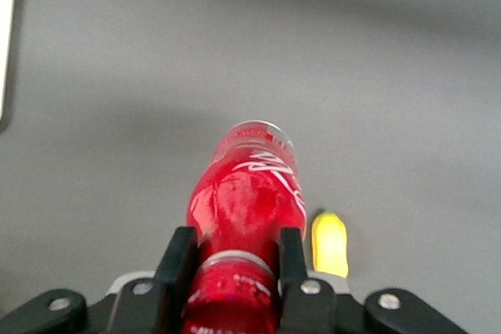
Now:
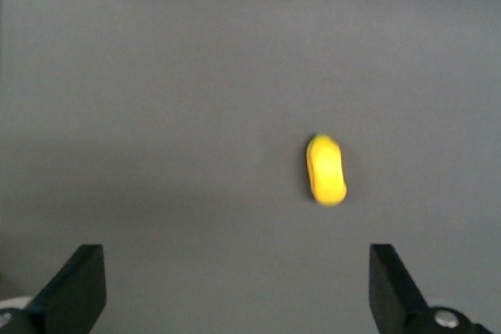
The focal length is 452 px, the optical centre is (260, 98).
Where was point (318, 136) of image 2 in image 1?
[325, 211]
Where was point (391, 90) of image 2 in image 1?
[404, 173]
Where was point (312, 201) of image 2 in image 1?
hidden
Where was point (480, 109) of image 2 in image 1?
[492, 200]
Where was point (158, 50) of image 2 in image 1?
[173, 111]
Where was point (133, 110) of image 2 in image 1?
[143, 166]
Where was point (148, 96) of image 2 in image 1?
[160, 154]
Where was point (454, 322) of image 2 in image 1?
on the gripper
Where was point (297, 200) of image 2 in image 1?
hidden
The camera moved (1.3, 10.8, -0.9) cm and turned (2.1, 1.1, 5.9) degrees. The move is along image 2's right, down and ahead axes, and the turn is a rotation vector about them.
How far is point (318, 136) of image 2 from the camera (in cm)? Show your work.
Match in image 1: (325, 211)
Lens distortion: small
Corrected for the turn = (325, 211) rotated by (-2.1, -1.1, -5.9) degrees = (329, 221)
Shift in y = 221 - 136 = 85 px
Pixels from centre = 221 - 98 = 123 px
Depth = (focal length * move down - pixels from centre * move ahead) / shift = (452 * 10.8 - 123 * (-0.9)) / 85 = (4881.6 - (-110.7)) / 85 = 4992.3 / 85 = 58.7 cm
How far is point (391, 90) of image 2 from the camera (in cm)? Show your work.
Match in image 1: (404, 173)
Lens distortion: small
Corrected for the turn = (404, 173) rotated by (-2.1, -1.1, -5.9) degrees = (403, 175)
Shift in y = 175 - 90 = 85 px
Pixels from centre = 175 - 98 = 77 px
Depth = (focal length * move down - pixels from centre * move ahead) / shift = (452 * 10.8 - 77 * (-0.9)) / 85 = (4881.6 - (-69.3)) / 85 = 4950.9 / 85 = 58.2 cm
